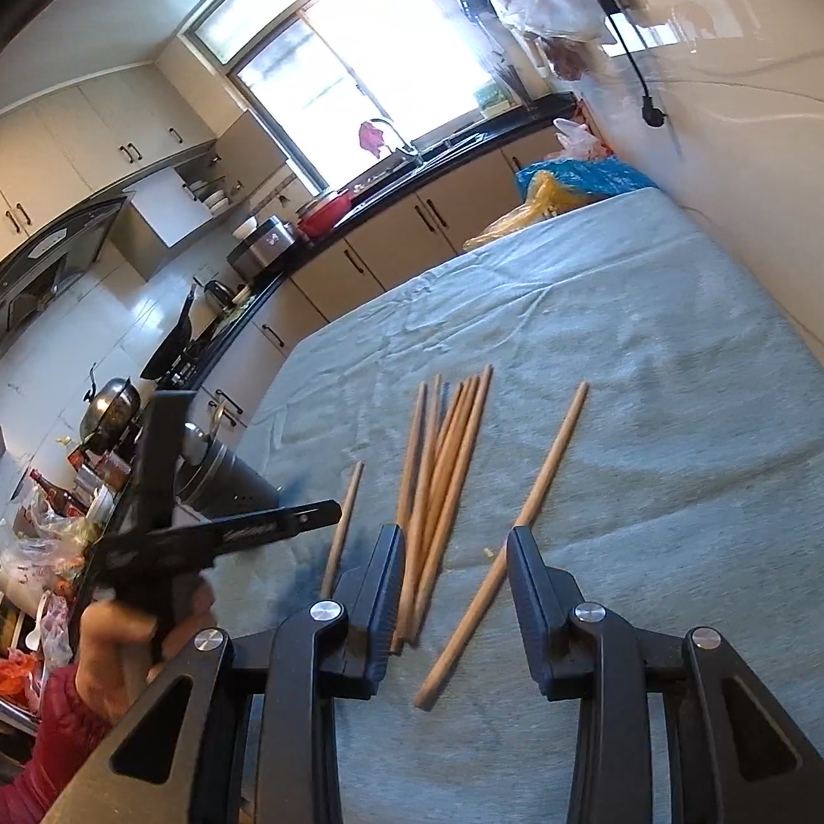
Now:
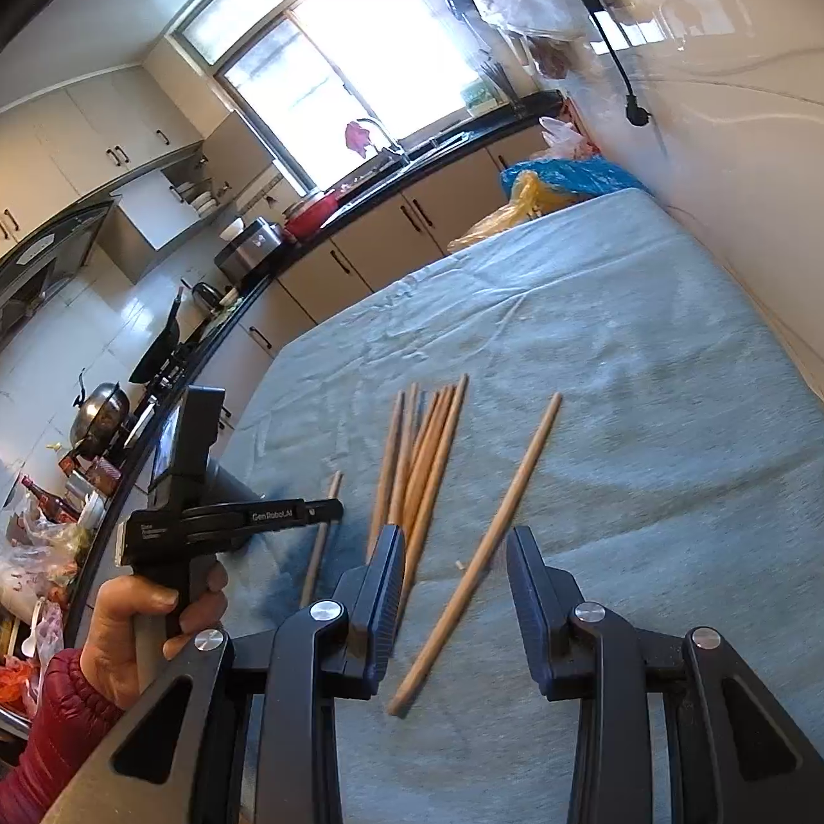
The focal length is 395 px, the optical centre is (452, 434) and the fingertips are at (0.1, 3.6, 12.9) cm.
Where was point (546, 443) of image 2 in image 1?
[574, 431]
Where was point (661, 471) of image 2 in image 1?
[690, 456]
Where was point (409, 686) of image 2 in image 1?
[436, 676]
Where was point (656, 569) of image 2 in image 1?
[690, 552]
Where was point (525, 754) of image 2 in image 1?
[558, 744]
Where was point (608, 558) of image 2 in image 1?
[641, 542]
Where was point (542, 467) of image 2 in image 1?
[571, 454]
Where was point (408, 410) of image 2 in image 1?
[431, 401]
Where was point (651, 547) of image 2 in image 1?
[683, 531]
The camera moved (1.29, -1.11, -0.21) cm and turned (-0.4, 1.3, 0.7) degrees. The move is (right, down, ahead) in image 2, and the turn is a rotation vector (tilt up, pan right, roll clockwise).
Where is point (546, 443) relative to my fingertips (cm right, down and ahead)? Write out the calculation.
Same point in image 1: (574, 431)
Lens distortion: too large to triangulate
Depth: about 26.0 cm
Right of the camera = (x - centre x) * depth / focal length = (546 - 452) * 26.0 / 395 = 6.2 cm
Down from the camera = (y - centre y) * depth / focal length = (443 - 434) * 26.0 / 395 = 0.6 cm
From the fingertips = (right, down, depth) - fingertips = (6.2, 0.6, 26.0) - (0.1, 3.6, 12.9) = (6.1, -3.0, 13.1) cm
Would closing now pinch that exact spot? no
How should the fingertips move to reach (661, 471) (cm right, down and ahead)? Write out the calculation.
Same point in image 1: (690, 456)
Lens distortion: large, but it mostly cancels out here
Without the rotation = (690, 456) rotated by (0.4, -1.3, -0.7) degrees = (678, 450)
Disparity in y = 450 - 471 = -21 px
Pixels from centre = 450 - 434 = 16 px
Depth = (focal length * move down - pixels from centre * move ahead) / disparity = (395 * (-1.11) - 16 * (-0.21)) / (-21) = (-438.45 - (-3.36)) / (-21) = -435.09 / (-21) = 20.7 cm
Right of the camera: about 12.2 cm
Down from the camera: about 2.1 cm
From the fingertips = (right, down, depth) - fingertips = (12.2, 2.1, 20.7) - (0.1, 3.6, 12.9) = (12.1, -1.5, 7.8) cm
Would closing now pinch that exact spot? no
